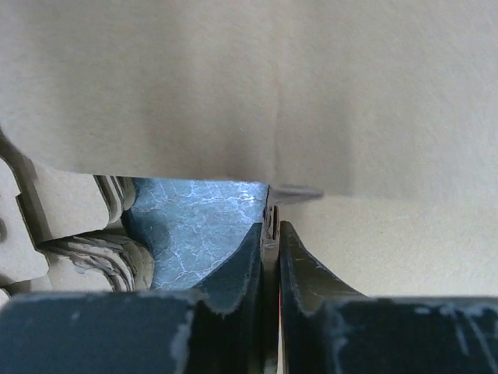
Distance between end-effector fingertips and the cardboard at (12,264)? Use millimeters. Roughly is fine.
122 mm.
